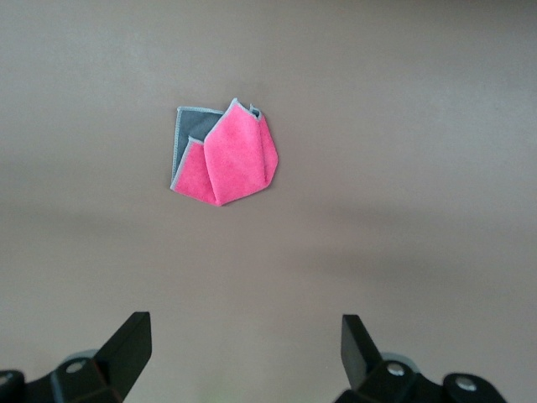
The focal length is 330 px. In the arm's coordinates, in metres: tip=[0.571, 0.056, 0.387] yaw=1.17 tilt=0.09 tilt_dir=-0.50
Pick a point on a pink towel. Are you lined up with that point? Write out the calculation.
Pink towel: at (224, 150)
Spot straight below the gripper: (263, 192)
Offset right in the picture ≈ -0.058 m
Offset up in the picture ≈ 0.070 m
Picture right, in the arm's axes = (cos(yaw), sin(yaw)) = (cos(1.17), sin(1.17)) = (0.390, 0.921)
Picture up, in the arm's axes = (-sin(yaw), cos(yaw)) = (-0.921, 0.390)
Move = offset right · picture right + offset up · picture up = -0.058 · (0.390, 0.921) + 0.070 · (-0.921, 0.390) = (-0.087, -0.026) m
New position = tip + move = (0.571, 0.056) + (-0.087, -0.026) = (0.484, 0.030) m
Length of the move = √((-0.087)² + (-0.026)²) = 0.091 m
Lined up (within 0.02 m)? 0.091 ≥ 0.02, so no
